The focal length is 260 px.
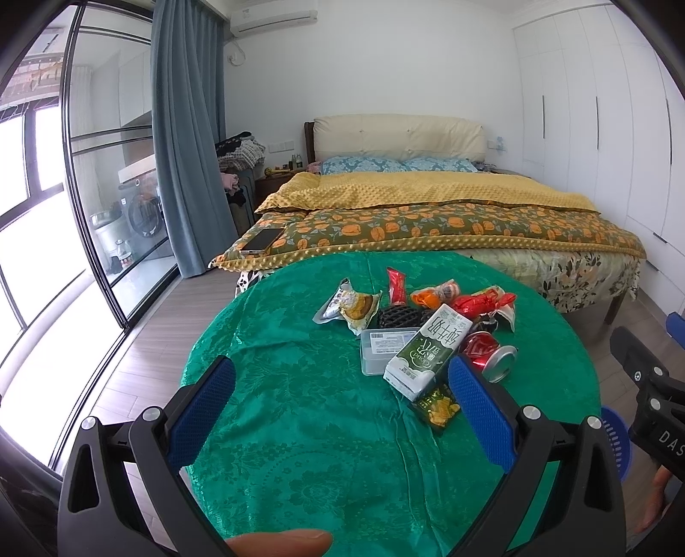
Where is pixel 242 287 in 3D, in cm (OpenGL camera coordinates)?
(-27.9, -0.2, -70.2)

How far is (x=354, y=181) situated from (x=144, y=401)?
4.853ft

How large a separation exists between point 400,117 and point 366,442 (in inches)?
99.96

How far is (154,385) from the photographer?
2.842 feet

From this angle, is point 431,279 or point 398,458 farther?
point 431,279

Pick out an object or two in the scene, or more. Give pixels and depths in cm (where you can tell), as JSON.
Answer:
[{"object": "phone", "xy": [262, 240], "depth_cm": 68.6}, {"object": "mooncake wrapper", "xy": [349, 303], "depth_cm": 40.2}, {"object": "black foam net", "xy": [396, 316]}, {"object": "glass door", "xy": [86, 214]}, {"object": "clear plastic box", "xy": [381, 349]}]

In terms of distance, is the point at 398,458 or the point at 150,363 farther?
the point at 150,363

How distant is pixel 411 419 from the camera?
0.267m

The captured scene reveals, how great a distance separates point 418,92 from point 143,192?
275.6 cm

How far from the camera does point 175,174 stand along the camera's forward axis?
1.312m

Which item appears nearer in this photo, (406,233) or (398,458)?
(398,458)

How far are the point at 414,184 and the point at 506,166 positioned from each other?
6.881ft

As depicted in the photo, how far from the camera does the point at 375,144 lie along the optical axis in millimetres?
2102

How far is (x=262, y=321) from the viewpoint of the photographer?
1.470 ft

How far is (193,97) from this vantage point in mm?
1247

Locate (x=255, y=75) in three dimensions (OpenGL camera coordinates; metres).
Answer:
(-0.869, 2.109, -1.880)

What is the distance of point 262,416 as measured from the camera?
0.283 metres

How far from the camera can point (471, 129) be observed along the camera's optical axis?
2009 mm
